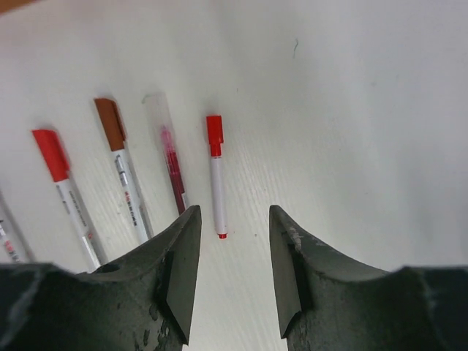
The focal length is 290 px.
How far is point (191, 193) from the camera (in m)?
0.25
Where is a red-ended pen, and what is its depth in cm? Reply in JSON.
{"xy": [213, 121], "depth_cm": 23.2}
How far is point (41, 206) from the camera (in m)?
0.23
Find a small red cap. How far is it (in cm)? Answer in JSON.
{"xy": [47, 140], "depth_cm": 21.2}
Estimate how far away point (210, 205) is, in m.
0.25
